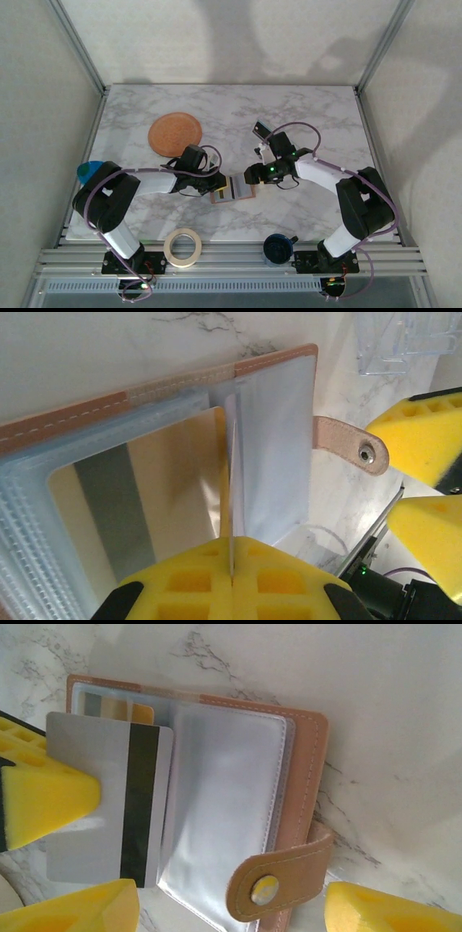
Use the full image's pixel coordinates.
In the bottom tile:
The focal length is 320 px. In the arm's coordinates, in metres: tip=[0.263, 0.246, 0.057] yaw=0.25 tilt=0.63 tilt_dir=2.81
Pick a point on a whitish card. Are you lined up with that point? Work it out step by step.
Whitish card: pixel (105, 796)
Where the gripper would land if lowered vertically: (231, 896)
Gap right in the image: about -0.078 m
Gap up in the image: about 0.021 m
Image right, in the arm's axes = (cos(yaw), sin(yaw)) = (cos(0.25), sin(0.25)) = (0.969, 0.247)
Image up, in the arm's axes = (-sin(yaw), cos(yaw)) = (-0.247, 0.969)
Move = gap right * image right + gap up * image up = -0.078 * (0.969, 0.247) + 0.021 * (-0.247, 0.969) = (-0.081, 0.001) m
New position = tip + move = (0.263, 0.246) + (-0.081, 0.001) = (0.182, 0.247) m
Distance to move = sqrt((-0.081)^2 + 0.001^2) = 0.081 m
Lined up (within 0.02 m)? 0.081 >= 0.02, so no
